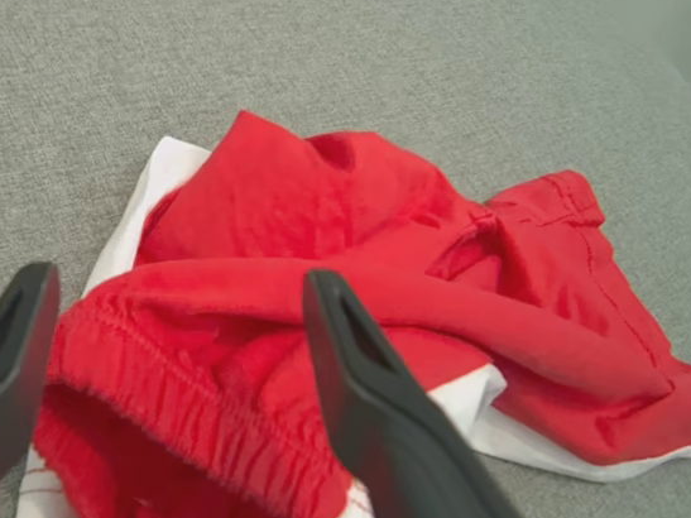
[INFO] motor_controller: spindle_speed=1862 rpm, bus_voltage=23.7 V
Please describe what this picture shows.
The picture shows a crumpled red and white garment lying on a grey fabric surface, with the dark fingers of a gripper in the foreground.
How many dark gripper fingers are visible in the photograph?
Two gripper fingers
What distance separates the spot at <383, 215> from the camera? (in cm)
~19.2 centimetres
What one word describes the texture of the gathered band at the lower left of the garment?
Ruched
What's the range from the camera to the spot at <420, 72>? (in cm)
~32.8 centimetres
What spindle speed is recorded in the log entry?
The recorded spindle speed is 1862 rpm.
Looking at this photo, is the spot at <513, 292> or the spot at <196, 300> farther from where the picture was taken?
the spot at <513, 292>
How far into the scene is the waistband at <176, 415>, counting from the camera? (in cm)
~10.4 centimetres
